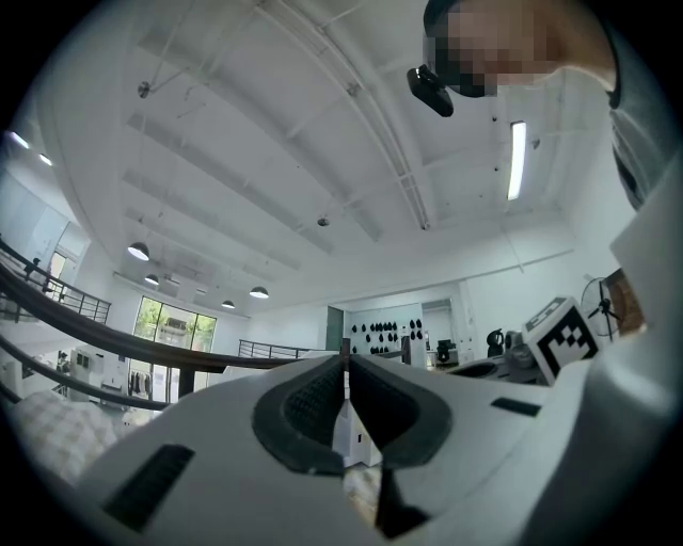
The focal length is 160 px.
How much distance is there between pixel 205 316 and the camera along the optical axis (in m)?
5.167

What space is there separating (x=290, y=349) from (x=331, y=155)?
500.8 cm

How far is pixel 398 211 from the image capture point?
3.120m

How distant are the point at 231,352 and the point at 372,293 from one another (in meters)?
6.258

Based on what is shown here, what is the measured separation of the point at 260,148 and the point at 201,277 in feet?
17.709

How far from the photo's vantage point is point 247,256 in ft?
14.512

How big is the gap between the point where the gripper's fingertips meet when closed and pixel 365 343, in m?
5.757

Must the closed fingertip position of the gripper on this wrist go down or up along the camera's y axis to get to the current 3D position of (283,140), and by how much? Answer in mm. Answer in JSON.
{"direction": "up", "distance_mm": 1941}

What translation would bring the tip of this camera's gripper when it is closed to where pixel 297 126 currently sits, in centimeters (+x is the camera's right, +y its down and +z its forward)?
(-63.6, -205.0, 158.2)

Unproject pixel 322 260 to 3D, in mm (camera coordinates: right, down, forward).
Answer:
(-617, -366, 4764)

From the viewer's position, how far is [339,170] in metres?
2.373

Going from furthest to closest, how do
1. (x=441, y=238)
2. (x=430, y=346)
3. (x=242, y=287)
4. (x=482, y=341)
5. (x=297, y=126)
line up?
(x=242, y=287) > (x=430, y=346) > (x=441, y=238) > (x=482, y=341) > (x=297, y=126)

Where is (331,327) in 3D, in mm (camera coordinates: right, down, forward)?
(-365, 1659, 4688)

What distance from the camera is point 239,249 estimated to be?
13.418 feet

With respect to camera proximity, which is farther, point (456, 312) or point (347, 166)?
point (456, 312)

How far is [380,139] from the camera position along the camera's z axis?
173.7cm

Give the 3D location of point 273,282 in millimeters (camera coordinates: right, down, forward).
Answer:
(-2588, 339, 5690)

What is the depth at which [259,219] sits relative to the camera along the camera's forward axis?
10.931 feet

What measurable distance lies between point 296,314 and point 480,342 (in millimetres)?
4912

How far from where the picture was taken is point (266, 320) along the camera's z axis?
19.045ft

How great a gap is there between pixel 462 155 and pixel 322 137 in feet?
6.874

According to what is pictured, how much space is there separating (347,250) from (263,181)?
2.640 m

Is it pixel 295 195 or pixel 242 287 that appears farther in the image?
pixel 242 287

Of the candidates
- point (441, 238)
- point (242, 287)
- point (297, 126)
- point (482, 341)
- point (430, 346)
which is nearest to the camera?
point (297, 126)

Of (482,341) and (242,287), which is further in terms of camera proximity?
(242,287)

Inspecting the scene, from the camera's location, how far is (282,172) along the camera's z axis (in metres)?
2.378

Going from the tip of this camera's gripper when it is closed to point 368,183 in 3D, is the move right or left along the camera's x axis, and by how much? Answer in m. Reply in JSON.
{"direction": "right", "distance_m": 0.435}
